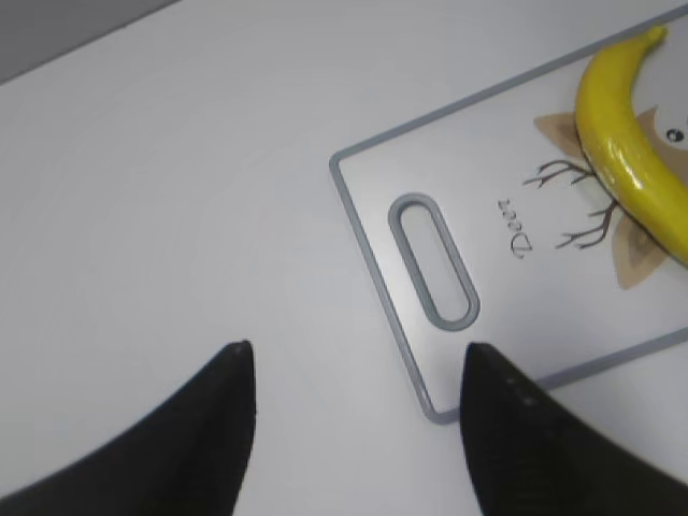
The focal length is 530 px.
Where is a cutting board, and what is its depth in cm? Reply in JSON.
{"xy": [492, 237], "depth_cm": 39.3}
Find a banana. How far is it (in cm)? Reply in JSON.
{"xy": [625, 160], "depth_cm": 35.5}
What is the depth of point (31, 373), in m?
0.43
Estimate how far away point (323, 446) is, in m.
0.39
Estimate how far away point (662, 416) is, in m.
0.36
